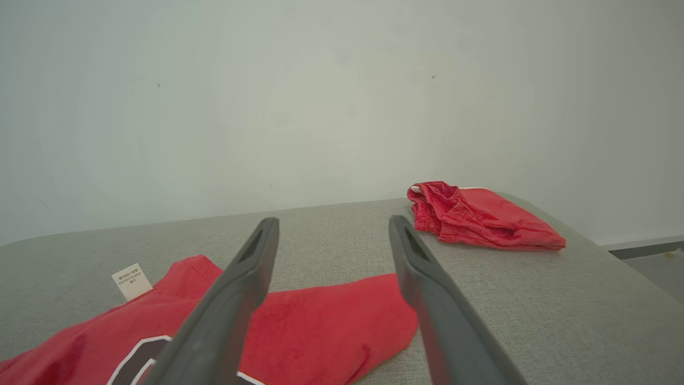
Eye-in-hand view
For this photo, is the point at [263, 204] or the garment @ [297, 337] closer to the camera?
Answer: The garment @ [297, 337]
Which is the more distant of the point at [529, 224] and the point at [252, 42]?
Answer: The point at [252, 42]
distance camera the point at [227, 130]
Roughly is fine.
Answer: 62 cm
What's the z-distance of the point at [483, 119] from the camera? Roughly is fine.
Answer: 62 cm
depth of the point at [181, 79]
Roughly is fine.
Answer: 58 cm
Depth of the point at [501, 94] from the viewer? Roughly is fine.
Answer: 61 cm
